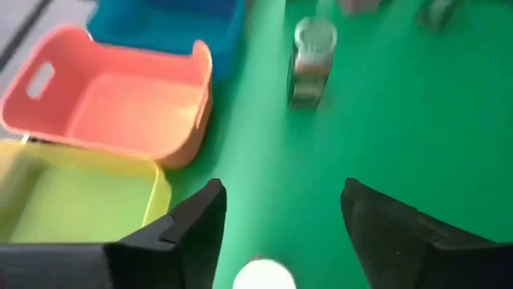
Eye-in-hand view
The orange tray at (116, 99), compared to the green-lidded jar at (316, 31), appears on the left side in the image.
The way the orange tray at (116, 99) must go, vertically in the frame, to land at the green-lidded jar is up.
